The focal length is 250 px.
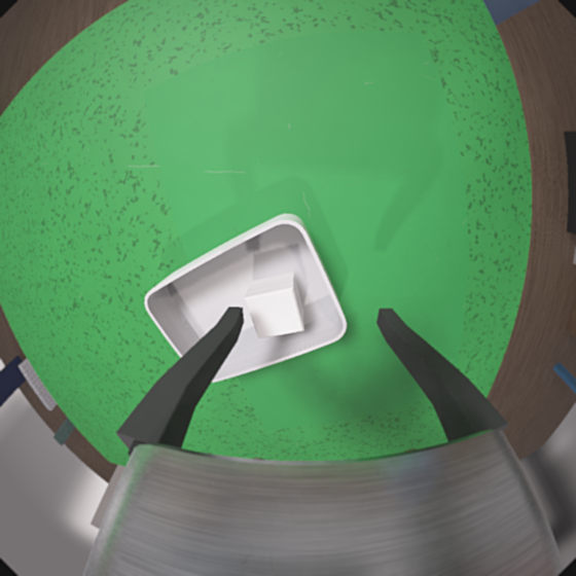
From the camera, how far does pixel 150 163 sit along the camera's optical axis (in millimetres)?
150

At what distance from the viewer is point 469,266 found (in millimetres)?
173

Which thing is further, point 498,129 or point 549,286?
point 549,286

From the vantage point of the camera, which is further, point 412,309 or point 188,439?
point 188,439

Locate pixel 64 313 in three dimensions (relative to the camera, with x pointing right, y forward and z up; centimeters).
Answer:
(-27.3, 21.0, -3.1)

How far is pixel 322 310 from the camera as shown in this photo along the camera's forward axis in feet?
0.619

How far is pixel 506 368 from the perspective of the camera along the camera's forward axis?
49.77 inches

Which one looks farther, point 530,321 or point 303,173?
point 530,321

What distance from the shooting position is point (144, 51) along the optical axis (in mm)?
109

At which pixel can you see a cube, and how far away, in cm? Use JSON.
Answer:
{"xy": [275, 306], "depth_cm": 15.3}

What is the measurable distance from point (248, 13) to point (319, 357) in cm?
29.8

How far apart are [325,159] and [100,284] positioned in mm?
230

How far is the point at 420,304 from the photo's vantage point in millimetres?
188

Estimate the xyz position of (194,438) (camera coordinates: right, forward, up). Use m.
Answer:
(-0.129, 0.280, -0.210)

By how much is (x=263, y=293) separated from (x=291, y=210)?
6.1 centimetres

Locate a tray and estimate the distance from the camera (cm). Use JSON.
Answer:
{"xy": [228, 286], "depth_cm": 18.4}

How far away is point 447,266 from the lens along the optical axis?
0.173 metres

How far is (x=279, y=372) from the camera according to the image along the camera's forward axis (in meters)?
0.220

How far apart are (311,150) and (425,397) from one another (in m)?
0.275
